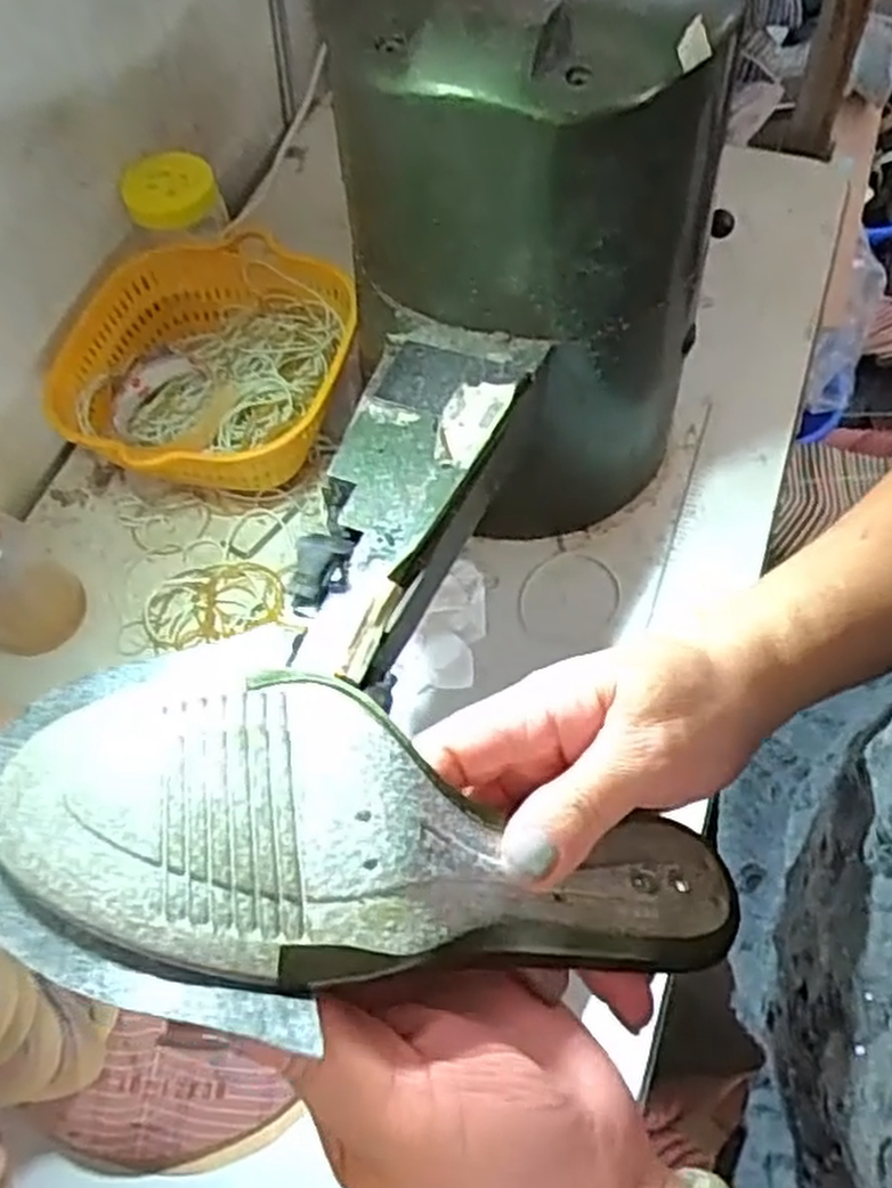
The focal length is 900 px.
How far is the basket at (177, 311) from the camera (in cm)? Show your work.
Edge pixels: (49, 361), (345, 361)
Physical size ≈ 22.4 cm
Size in pixels = 345 - 49 = 296 px
Distance from the camera = focal length × physical size / size in pixels = 900 × 22.4 / 296 = 68.1 cm
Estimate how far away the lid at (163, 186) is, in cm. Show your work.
Edge pixels: (118, 189), (219, 190)
Physical size ≈ 7.8 cm
Size in pixels = √((219 - 118)² + (190 - 189)²) = 101 px
Distance from the camera = focal length × physical size / size in pixels = 900 × 7.8 / 101 = 69.5 cm
